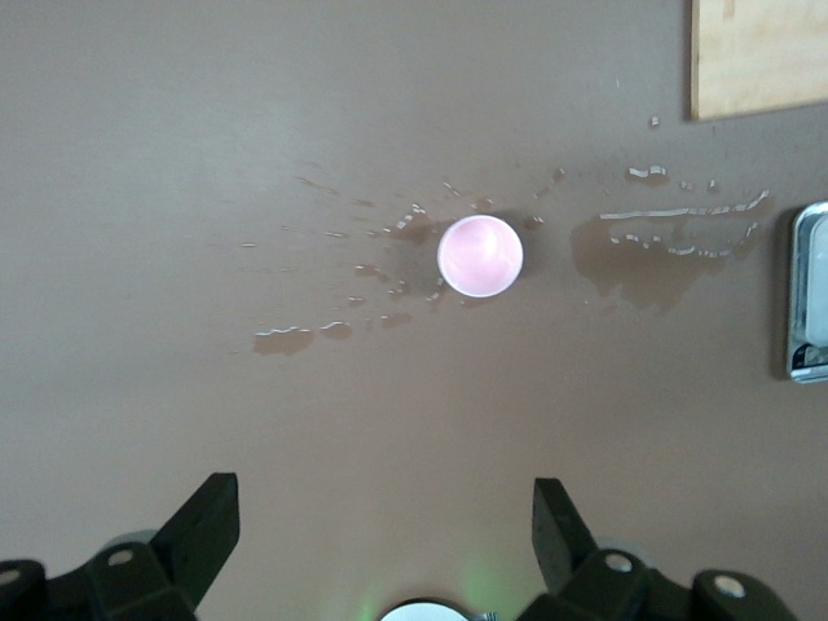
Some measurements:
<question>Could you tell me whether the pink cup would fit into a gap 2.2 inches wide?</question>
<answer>no</answer>
